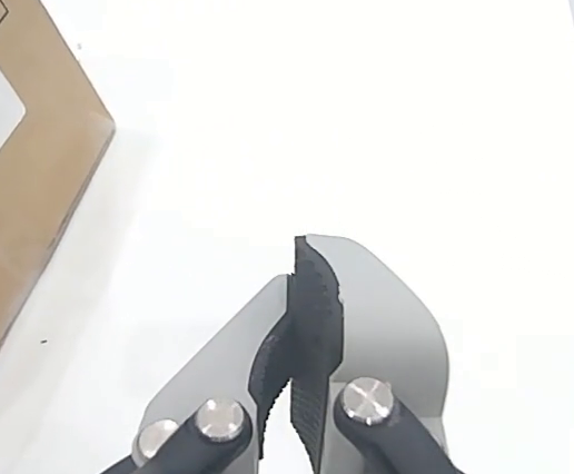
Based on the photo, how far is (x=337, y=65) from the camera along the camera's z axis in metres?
0.36

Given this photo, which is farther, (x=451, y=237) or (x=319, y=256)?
(x=451, y=237)

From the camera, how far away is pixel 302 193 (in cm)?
30.7

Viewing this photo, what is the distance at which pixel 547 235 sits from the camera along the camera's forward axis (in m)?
0.26

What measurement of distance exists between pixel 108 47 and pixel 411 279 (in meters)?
0.30

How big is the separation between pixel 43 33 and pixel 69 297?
0.14 m

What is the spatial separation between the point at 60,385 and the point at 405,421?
235 mm

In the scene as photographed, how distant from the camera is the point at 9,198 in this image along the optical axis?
11.29 inches

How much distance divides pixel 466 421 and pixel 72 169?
0.26 metres

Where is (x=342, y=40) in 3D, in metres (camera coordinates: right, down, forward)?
(0.036, -0.135, 0.375)

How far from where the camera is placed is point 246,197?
12.31 inches

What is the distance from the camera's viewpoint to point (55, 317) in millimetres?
293

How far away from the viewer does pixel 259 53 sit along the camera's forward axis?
383 millimetres

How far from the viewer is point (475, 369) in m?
0.23

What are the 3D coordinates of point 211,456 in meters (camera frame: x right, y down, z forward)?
(-0.012, 0.033, 0.078)

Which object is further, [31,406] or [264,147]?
[264,147]

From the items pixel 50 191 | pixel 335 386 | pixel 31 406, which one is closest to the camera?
pixel 335 386

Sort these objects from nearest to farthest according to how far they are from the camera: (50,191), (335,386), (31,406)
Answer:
(335,386), (31,406), (50,191)

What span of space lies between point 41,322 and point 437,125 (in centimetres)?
25.0

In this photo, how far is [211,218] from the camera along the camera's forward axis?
309mm

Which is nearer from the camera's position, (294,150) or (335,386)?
(335,386)

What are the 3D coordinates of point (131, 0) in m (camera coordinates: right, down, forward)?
(-0.129, -0.194, 0.451)

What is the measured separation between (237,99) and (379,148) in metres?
0.10
